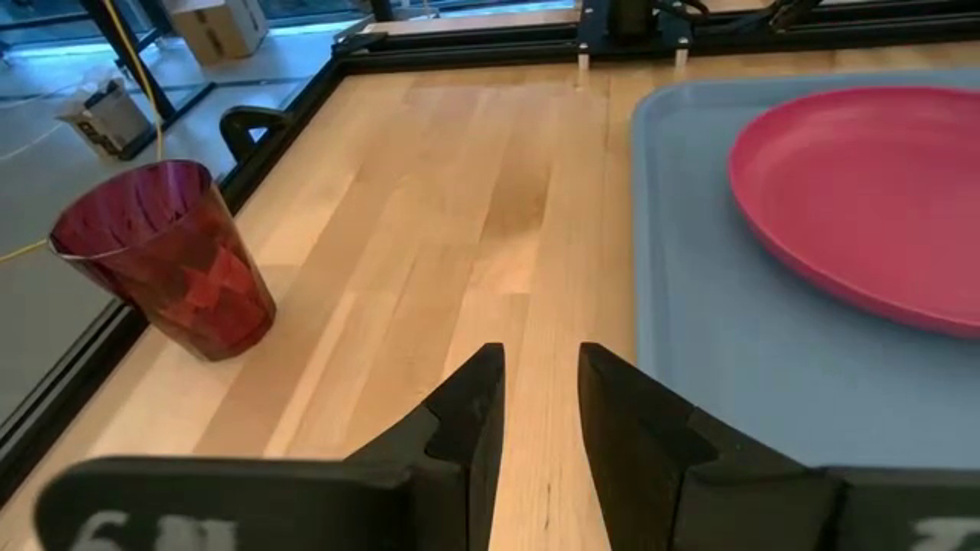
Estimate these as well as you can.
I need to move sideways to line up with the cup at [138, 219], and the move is 24 cm to the left.
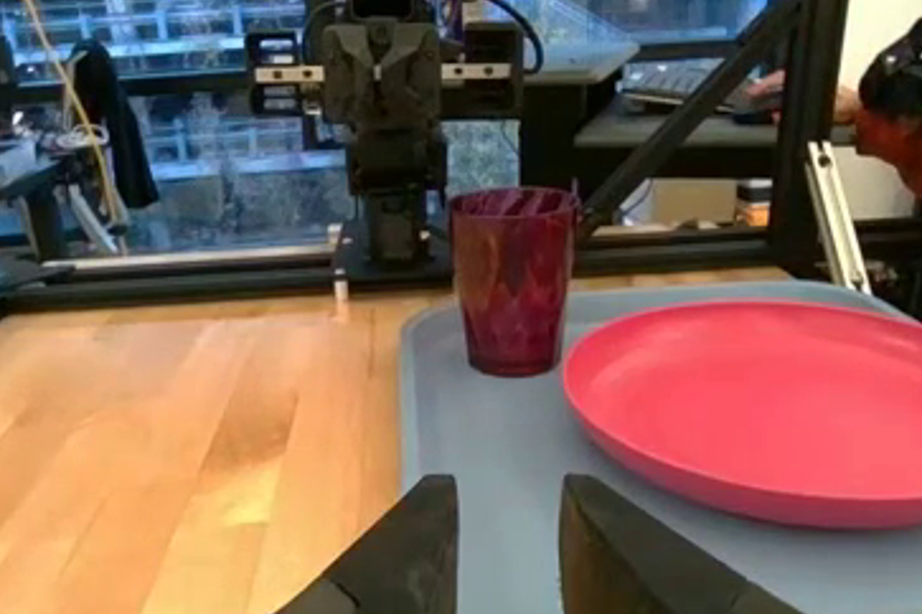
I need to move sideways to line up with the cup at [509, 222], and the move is 4 cm to the right.
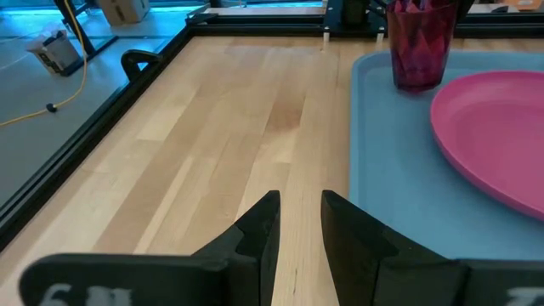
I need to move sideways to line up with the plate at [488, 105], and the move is 29 cm to the right.
